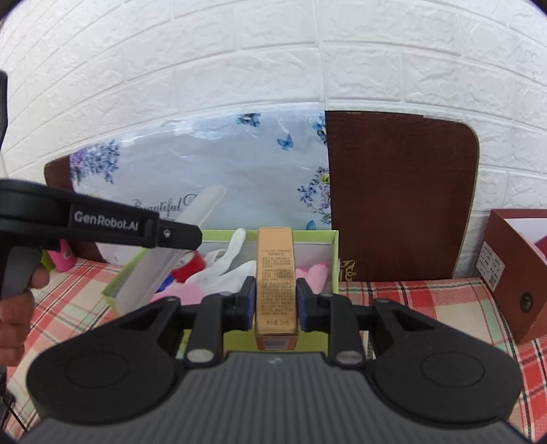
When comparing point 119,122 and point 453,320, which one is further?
point 119,122

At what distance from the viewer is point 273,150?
1.012 feet

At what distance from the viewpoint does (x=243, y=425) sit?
0.035 meters

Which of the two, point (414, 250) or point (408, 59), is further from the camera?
point (414, 250)

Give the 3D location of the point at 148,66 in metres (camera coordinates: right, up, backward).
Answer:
(-0.191, 0.235, -0.300)

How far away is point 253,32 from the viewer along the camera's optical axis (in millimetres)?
260

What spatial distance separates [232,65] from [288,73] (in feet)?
0.248

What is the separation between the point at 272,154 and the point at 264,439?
0.997ft

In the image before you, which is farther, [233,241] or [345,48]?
[233,241]

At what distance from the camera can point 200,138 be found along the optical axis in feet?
1.046

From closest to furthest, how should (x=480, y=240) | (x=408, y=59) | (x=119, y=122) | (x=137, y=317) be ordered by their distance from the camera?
(x=137, y=317) < (x=408, y=59) < (x=480, y=240) < (x=119, y=122)

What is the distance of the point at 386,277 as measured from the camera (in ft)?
1.184

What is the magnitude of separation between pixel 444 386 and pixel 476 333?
1.024 ft

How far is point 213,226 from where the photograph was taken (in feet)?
1.224

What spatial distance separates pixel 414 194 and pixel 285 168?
6.79 inches

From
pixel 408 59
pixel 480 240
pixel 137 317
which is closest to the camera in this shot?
pixel 137 317

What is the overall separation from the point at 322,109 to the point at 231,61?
136mm

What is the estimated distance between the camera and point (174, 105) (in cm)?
32.5

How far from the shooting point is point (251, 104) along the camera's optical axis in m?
0.309

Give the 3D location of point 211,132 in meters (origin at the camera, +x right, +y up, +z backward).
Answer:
(-0.081, 0.116, -0.312)

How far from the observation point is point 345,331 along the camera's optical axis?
0.070 metres

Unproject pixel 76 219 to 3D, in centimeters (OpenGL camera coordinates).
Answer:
(-7.8, 0.1, -7.8)

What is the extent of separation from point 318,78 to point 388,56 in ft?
0.317
